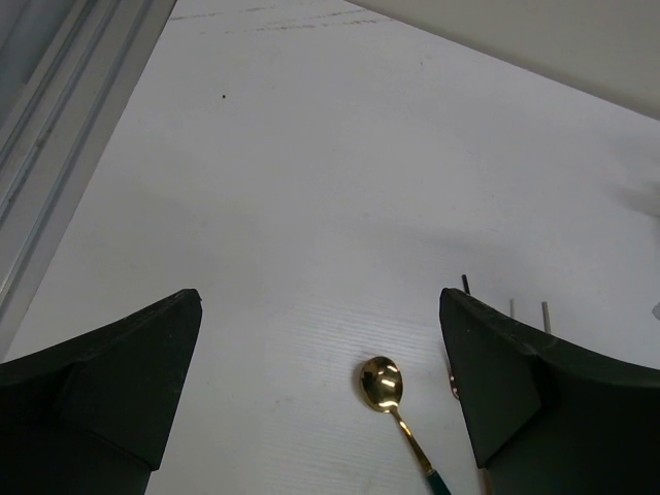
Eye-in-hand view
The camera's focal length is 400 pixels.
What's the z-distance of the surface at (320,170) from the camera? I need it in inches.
16.1
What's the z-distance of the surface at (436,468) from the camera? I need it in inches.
13.1
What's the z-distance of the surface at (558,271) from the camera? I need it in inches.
17.5
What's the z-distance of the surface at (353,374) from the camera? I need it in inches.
13.5
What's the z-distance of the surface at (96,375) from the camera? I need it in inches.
3.4
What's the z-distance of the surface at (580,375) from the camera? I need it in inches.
2.7
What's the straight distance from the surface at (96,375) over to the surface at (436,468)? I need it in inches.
12.6
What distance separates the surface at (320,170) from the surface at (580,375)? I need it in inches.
14.2
